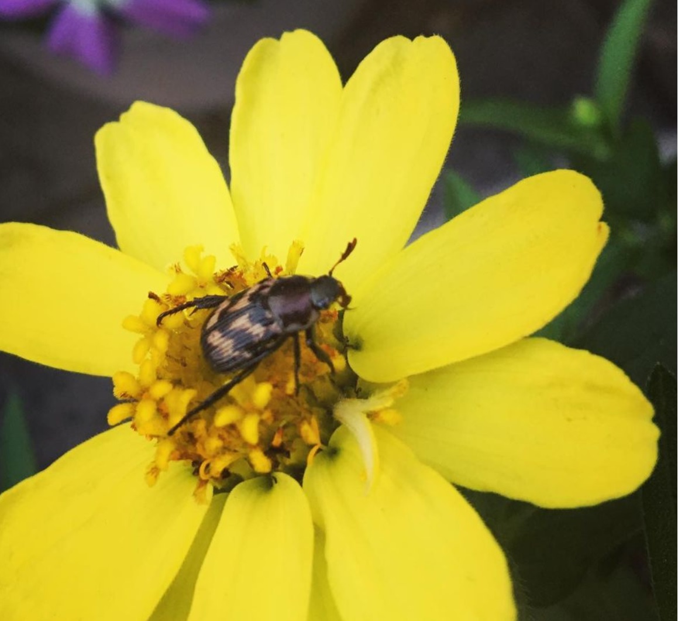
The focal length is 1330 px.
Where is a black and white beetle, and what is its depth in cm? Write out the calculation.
Position in the image: (261, 325)
Edges: (168, 432), (355, 243)
Span in pixels = sqrt((355 - 168)**2 + (432 - 243)**2) = 266 px
True span ~ 1.7 cm
Depth = focal length * true span / span in pixels = 1330 * 1.7 / 266 = 8.5 cm
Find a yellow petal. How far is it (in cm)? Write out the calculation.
Position in the image: (533, 424)
Edges: (397, 405), (656, 441)
Span in pixels = sqrt((656 - 397)**2 + (441 - 405)**2) = 261 px
True span ~ 1.5 cm
Depth = focal length * true span / span in pixels = 1330 * 1.5 / 261 = 7.6 cm
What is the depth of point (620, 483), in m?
0.075
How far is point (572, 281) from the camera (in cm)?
7.8
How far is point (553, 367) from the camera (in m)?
0.078
